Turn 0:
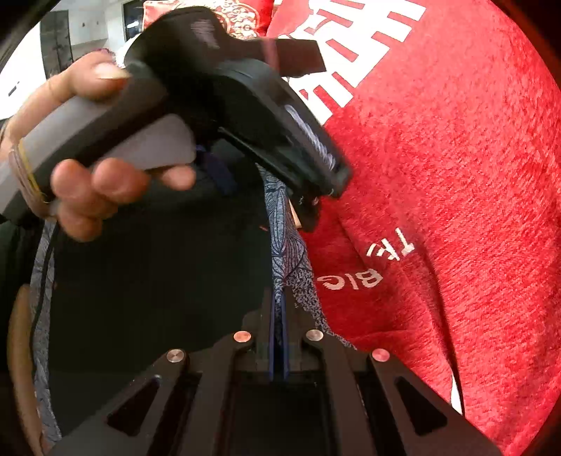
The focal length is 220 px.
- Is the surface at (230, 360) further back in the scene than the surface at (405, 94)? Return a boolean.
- false
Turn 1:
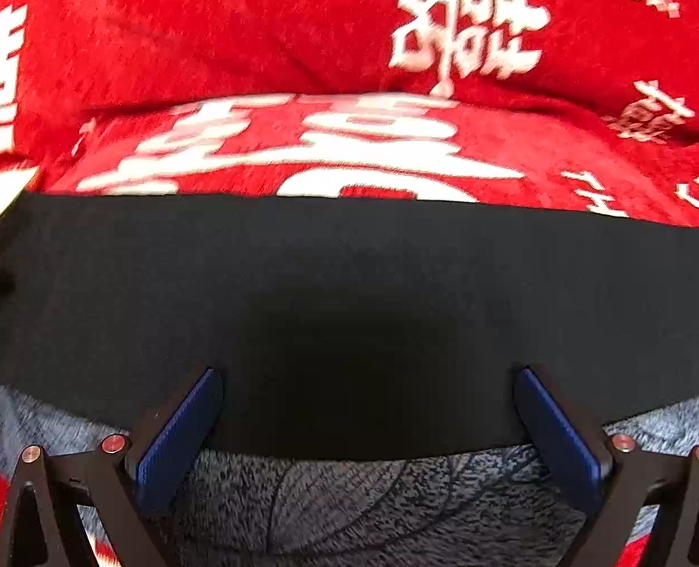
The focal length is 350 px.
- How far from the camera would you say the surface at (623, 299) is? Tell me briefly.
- I'd say 4.9 inches.
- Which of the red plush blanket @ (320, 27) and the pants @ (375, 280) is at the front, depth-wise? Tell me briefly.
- That would be the pants.
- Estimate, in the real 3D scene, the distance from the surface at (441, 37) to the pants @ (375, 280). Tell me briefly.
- Around 13.2 inches, point to point.
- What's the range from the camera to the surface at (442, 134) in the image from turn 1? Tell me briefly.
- Its depth is about 10.7 inches.
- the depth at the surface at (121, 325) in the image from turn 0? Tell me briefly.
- Roughly 5.1 inches from the viewpoint.
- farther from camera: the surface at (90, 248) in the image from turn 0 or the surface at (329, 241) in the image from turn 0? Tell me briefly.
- That's the surface at (329, 241) in the image from turn 0.
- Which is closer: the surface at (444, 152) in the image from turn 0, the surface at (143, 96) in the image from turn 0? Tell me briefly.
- the surface at (143, 96) in the image from turn 0
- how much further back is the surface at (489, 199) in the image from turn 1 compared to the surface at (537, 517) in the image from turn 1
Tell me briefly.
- by 4.5 inches
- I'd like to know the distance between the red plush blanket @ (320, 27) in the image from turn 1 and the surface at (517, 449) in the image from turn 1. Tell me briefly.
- 16.3 inches or so.
